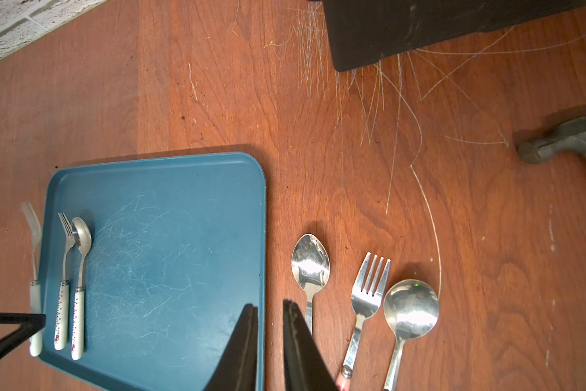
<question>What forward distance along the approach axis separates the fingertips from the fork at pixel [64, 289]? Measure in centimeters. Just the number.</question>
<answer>16.1</answer>
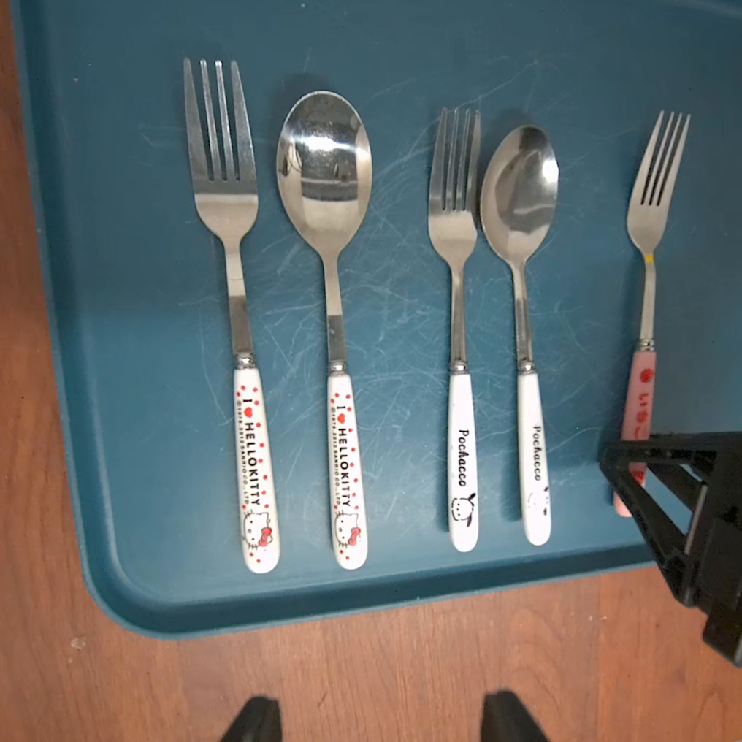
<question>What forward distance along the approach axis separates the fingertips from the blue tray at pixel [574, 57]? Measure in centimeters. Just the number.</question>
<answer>20.0</answer>
